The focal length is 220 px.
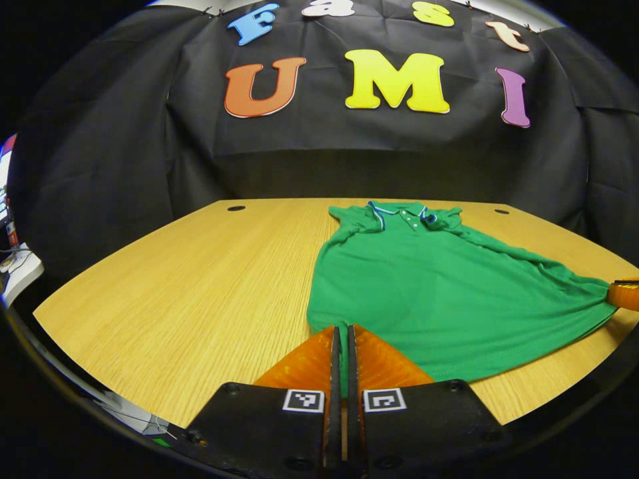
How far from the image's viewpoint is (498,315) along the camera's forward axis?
6.31 inches

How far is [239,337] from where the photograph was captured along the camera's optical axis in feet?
0.600

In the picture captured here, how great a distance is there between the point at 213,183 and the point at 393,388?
2.692ft

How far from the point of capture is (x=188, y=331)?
0.176 metres

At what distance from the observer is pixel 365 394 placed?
6.8cm

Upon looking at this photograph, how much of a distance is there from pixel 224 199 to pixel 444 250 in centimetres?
71.5

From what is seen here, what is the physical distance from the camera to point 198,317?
7.68 inches

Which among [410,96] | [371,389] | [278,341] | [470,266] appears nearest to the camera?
[371,389]

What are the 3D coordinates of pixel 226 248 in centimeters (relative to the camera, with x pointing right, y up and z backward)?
(-17.0, -1.8, -36.4)

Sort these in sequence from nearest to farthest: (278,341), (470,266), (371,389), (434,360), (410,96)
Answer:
(371,389) → (434,360) → (278,341) → (470,266) → (410,96)

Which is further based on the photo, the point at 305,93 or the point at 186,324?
the point at 305,93

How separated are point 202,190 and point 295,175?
0.368 metres

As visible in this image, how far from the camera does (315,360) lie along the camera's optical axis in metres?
0.105

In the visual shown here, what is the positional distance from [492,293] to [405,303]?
12.5 cm

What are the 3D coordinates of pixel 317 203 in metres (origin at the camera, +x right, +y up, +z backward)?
(-0.006, 0.118, -0.612)

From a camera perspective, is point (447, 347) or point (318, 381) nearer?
point (318, 381)

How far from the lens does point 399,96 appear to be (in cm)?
51.2

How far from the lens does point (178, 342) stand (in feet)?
0.536

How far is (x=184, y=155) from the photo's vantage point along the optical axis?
0.634 metres

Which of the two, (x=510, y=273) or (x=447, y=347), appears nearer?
(x=447, y=347)

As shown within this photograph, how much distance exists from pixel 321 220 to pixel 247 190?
0.360m

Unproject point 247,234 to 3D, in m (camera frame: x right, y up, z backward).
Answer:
(-0.152, 0.012, -0.431)

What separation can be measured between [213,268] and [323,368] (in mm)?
261
